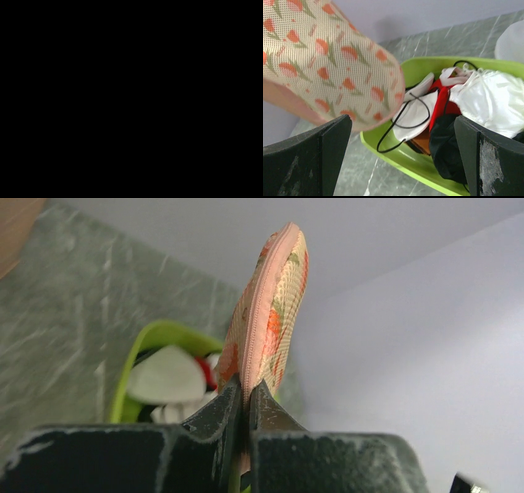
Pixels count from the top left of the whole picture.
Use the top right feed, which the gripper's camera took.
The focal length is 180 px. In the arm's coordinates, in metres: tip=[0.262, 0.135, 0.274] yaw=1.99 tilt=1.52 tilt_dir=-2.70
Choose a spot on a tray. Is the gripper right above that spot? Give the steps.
Tray: pixel (412, 159)
Spot straight below the gripper: (470, 182)
Gap right in the image ≈ -0.120 m
Gap up in the image ≈ 0.061 m
Image right, in the arm's axes = (cos(yaw), sin(yaw)) = (cos(1.99), sin(1.99)) = (-0.407, 0.913)
Image up, in the arm's axes = (-sin(yaw), cos(yaw)) = (-0.913, -0.407)
Move = gap right * image right + gap up * image up = -0.120 * (-0.407, 0.913) + 0.061 * (-0.913, -0.407) = (-0.007, -0.134) m
Target = tip + move = (0.262, 0.135) + (-0.007, -0.134) = (0.255, 0.001) m
Distance to move = sqrt((-0.007)^2 + (-0.134)^2) = 0.134 m
Lined up (within 0.02 m)? 0.134 >= 0.02, so no
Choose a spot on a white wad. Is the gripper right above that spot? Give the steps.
White wad: pixel (494, 98)
Spot straight below the gripper: (470, 182)
Gap right in the image ≈ 0.087 m
Gap up in the image ≈ 0.133 m
Image right, in the arm's axes = (cos(yaw), sin(yaw)) = (cos(1.99), sin(1.99)) = (-0.407, 0.913)
Image up, in the arm's axes = (-sin(yaw), cos(yaw)) = (-0.913, -0.407)
Move = gap right * image right + gap up * image up = 0.087 * (-0.407, 0.913) + 0.133 * (-0.913, -0.407) = (-0.157, 0.025) m
Target = tip + move = (0.262, 0.135) + (-0.157, 0.025) = (0.105, 0.160) m
Distance to move = sqrt((-0.157)^2 + 0.025^2) = 0.159 m
Lined up (within 0.02 m)? 0.159 >= 0.02, so no
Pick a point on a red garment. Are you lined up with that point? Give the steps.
Red garment: pixel (443, 101)
Spot straight below the gripper: (470, 182)
Gap right in the image ≈ -0.003 m
Gap up in the image ≈ 0.122 m
Image right, in the arm's axes = (cos(yaw), sin(yaw)) = (cos(1.99), sin(1.99)) = (-0.407, 0.913)
Image up, in the arm's axes = (-sin(yaw), cos(yaw)) = (-0.913, -0.407)
Move = gap right * image right + gap up * image up = -0.003 * (-0.407, 0.913) + 0.122 * (-0.913, -0.407) = (-0.110, -0.052) m
Target = tip + move = (0.262, 0.135) + (-0.110, -0.052) = (0.152, 0.083) m
Distance to move = sqrt((-0.110)^2 + (-0.052)^2) = 0.122 m
Lined up (within 0.02 m)? 0.122 >= 0.02, so no
